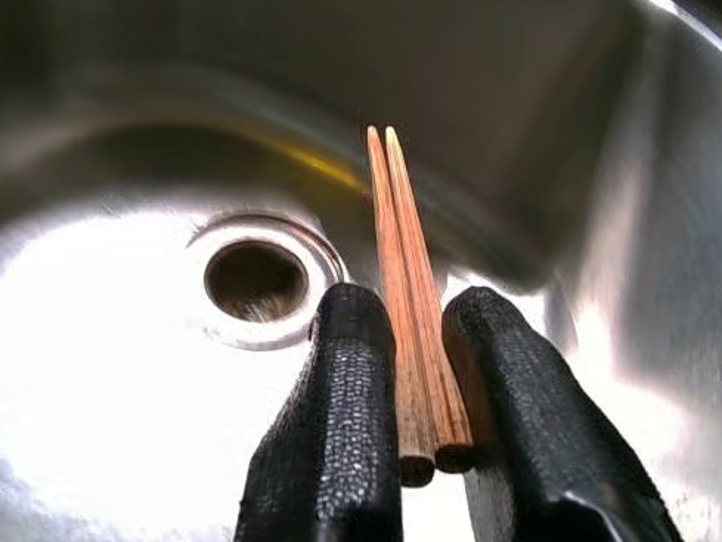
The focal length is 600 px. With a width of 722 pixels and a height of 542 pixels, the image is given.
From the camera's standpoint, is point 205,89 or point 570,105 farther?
point 205,89

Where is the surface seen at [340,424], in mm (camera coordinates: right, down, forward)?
(-2, 16, 65)

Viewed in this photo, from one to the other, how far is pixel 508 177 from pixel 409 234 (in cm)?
24.6

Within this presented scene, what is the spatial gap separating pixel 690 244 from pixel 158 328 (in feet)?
0.89

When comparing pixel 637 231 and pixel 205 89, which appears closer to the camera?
pixel 637 231

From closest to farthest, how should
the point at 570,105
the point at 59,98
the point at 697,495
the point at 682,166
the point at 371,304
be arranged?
1. the point at 371,304
2. the point at 697,495
3. the point at 682,166
4. the point at 570,105
5. the point at 59,98

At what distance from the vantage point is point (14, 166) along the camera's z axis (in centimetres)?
36.2

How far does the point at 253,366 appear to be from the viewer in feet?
1.11

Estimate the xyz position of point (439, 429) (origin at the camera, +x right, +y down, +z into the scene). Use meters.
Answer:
(0.011, 0.022, 0.084)

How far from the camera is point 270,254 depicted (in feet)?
1.29

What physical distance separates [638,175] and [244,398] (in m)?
0.23

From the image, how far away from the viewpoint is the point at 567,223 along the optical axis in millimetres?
343

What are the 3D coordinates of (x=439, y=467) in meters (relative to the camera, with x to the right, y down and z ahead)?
(0.011, 0.027, 0.083)

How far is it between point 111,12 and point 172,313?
0.20 m

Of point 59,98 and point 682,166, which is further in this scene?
point 59,98

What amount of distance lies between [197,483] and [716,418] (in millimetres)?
222

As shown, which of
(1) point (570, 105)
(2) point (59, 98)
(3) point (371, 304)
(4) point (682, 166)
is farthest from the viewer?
(2) point (59, 98)

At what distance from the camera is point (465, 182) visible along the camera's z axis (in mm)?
397

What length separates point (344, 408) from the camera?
0.07 meters

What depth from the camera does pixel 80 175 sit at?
378 millimetres

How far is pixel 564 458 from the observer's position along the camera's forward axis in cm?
6.2

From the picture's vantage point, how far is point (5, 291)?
1.052ft

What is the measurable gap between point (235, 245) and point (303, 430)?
332mm
